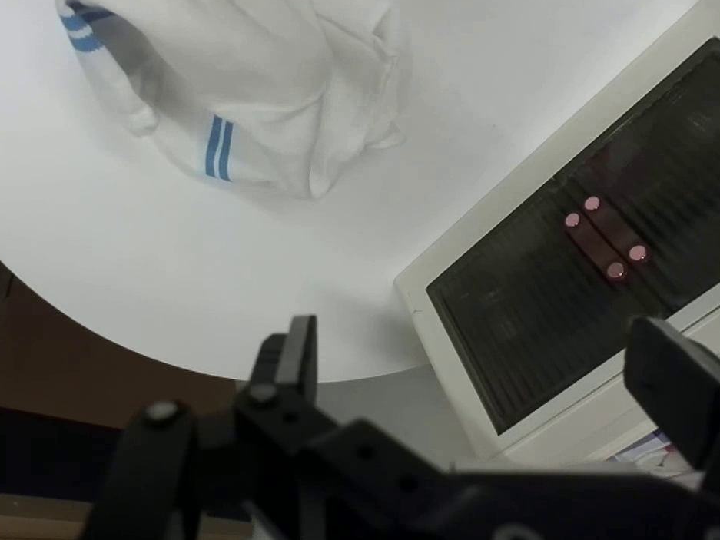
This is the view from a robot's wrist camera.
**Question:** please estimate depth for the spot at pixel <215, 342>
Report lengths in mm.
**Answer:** 762 mm

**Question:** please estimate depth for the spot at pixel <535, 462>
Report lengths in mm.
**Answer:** 527 mm

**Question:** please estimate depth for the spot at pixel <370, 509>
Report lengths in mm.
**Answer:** 83 mm

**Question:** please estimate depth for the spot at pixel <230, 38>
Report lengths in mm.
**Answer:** 377 mm

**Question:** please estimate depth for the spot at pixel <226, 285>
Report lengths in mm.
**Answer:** 693 mm

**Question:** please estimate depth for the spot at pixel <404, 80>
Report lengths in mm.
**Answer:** 541 mm

